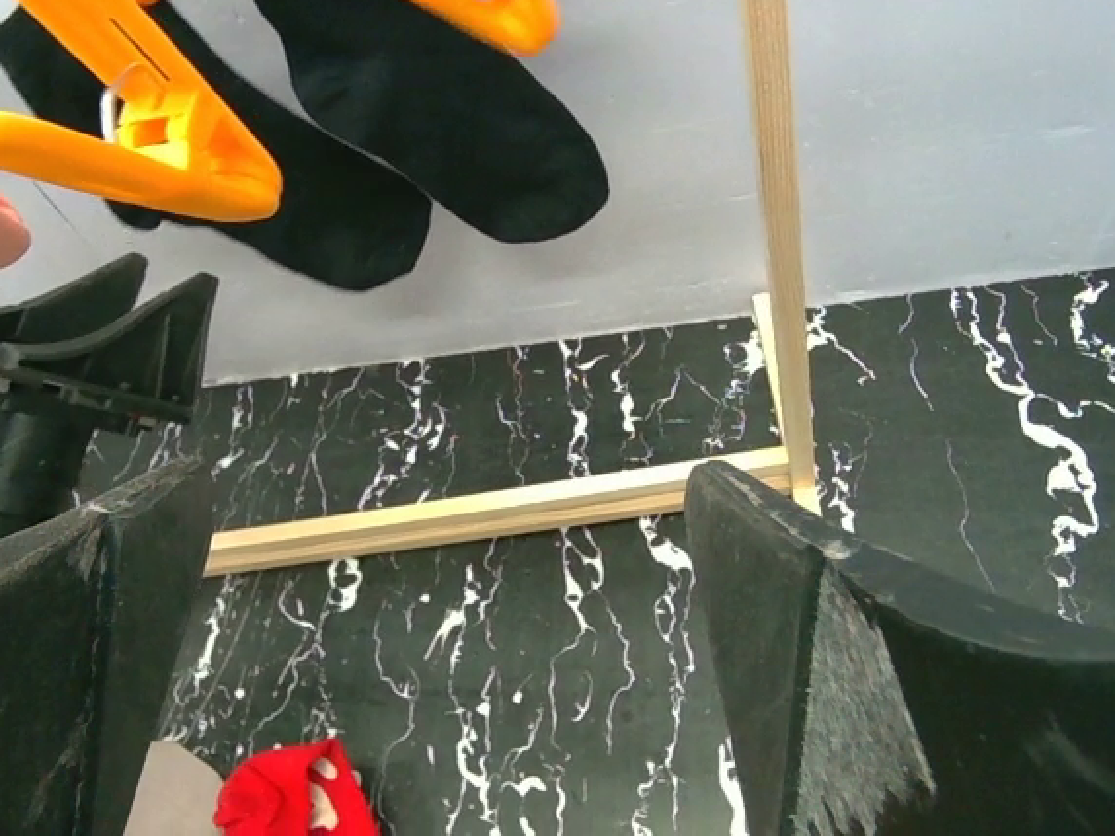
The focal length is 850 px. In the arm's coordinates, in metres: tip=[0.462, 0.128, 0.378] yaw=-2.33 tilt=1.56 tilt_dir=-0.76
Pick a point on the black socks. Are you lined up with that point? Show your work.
Black socks: pixel (441, 96)
Going straight down, the gripper lands: below the picture
Offset right in the picture ≈ -0.047 m
Offset up in the picture ≈ 0.288 m
Picture right, in the arm's axes = (cos(yaw), sin(yaw)) = (cos(-2.33), sin(-2.33)) = (-0.688, -0.725)
Picture up, in the arm's axes = (-sin(yaw), cos(yaw)) = (0.725, -0.688)
Move = offset right · picture right + offset up · picture up = -0.047 · (-0.688, -0.725) + 0.288 · (0.725, -0.688) = (0.241, -0.164) m
New position = tip + move = (0.462, 0.128) + (0.241, -0.164) = (0.703, -0.036) m
Distance to move = √(0.241² + (-0.164)²) = 0.292 m
Lined up (within 0.02 m)? 0.292 ≥ 0.02, so no
